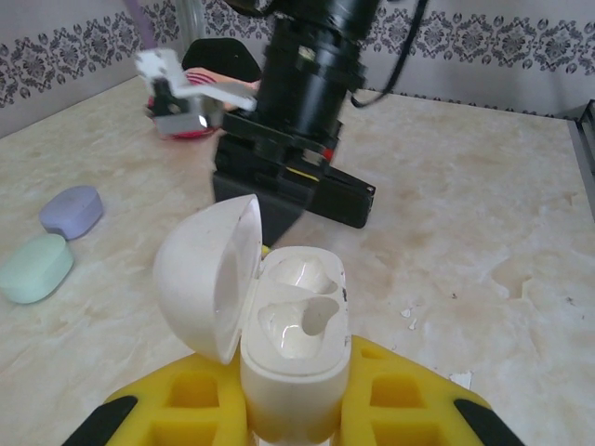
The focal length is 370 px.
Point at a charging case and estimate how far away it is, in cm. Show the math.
Pixel: (277, 306)
Opposite edges: (192, 216), (340, 399)
Size in pixels = sqrt((340 - 192)^2 + (399 - 216)^2) = 235 px
Real size ≈ 4.4 cm
Distance from the camera = focal length * real size / size in pixels = 370 * 4.4 / 235 = 6.9 cm
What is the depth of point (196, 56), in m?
0.500
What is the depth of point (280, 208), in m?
0.216
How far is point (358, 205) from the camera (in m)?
0.331
